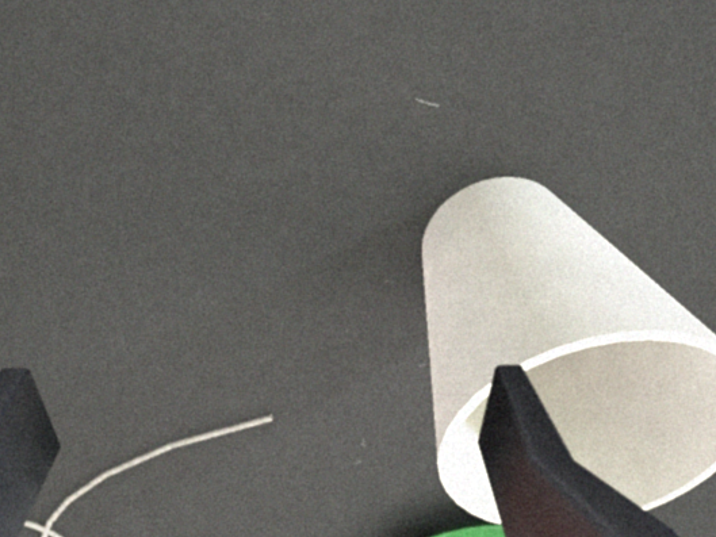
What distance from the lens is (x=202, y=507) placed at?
0.362 meters

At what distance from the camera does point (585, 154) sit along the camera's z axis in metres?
0.236

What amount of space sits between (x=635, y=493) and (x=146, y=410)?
0.237 m

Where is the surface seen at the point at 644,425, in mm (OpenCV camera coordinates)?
(100, 55, 201)

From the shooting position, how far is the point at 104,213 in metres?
0.233

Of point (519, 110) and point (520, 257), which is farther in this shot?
point (519, 110)

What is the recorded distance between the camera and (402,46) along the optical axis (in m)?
0.205

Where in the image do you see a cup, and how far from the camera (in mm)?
(555, 302), 157 mm

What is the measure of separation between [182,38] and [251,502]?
28.5 cm

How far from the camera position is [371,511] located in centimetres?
37.8

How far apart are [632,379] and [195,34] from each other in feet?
0.649

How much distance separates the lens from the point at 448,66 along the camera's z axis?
0.210 meters

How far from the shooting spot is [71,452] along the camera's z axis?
320mm

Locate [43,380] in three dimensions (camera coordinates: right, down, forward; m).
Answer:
(-0.163, 0.058, 0.285)

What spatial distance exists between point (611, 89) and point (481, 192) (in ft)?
0.196

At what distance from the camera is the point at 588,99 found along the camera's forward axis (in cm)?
22.2
